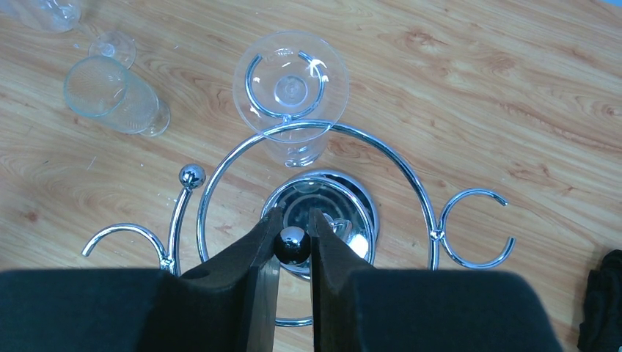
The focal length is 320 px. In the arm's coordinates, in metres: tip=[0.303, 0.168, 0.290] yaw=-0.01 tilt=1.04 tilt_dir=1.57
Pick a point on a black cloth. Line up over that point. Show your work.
Black cloth: pixel (601, 326)
Where the gripper would land: (305, 225)
Offset right in the image ≈ 0.340 m
Offset up in the image ≈ -0.114 m
Image right, in the arm's axes = (cos(yaw), sin(yaw)) = (cos(-0.01), sin(-0.01)) = (1.000, -0.010)
Image up, in the arm's axes = (-sin(yaw), cos(yaw)) = (0.010, 1.000)
Move = offset right * image right + offset up * image up = 0.340 * (1.000, -0.010) + (-0.114) * (0.010, 1.000) = (0.339, -0.117) m
Goal = tip + move = (0.303, 0.168) + (0.339, -0.117) = (0.642, 0.051) m
Distance to move = sqrt(0.339^2 + (-0.117)^2) = 0.359 m
Lined up already (within 0.02 m)? 0.359 >= 0.02, so no
